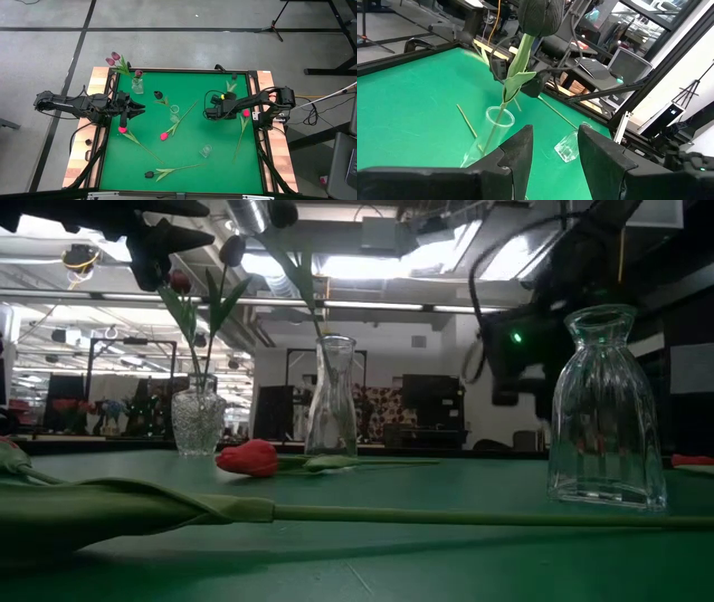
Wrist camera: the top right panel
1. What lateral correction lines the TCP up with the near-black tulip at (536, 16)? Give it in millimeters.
Left: 11 mm.
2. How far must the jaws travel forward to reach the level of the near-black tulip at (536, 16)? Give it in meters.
0.052 m.
